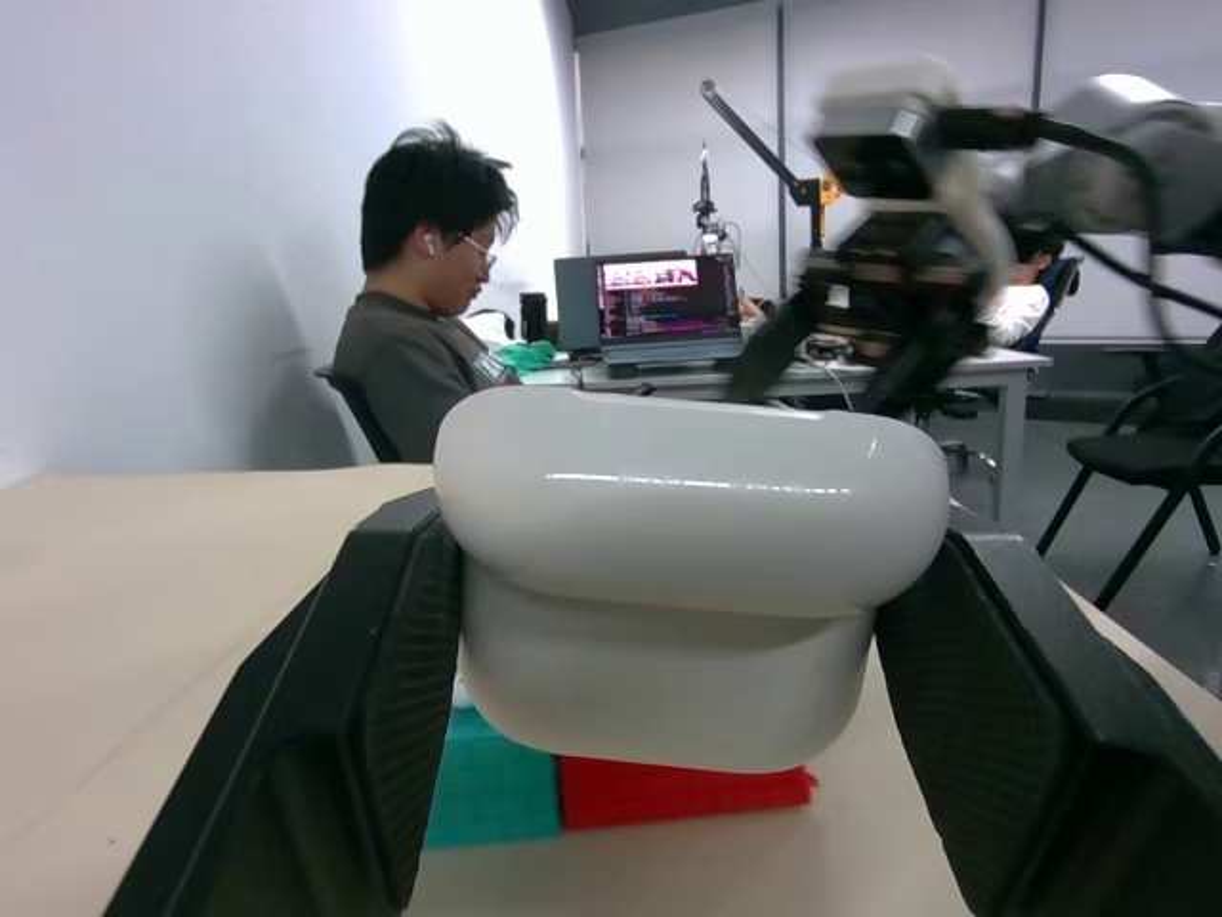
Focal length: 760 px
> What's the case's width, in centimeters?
4.5 cm
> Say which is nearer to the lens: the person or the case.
the case
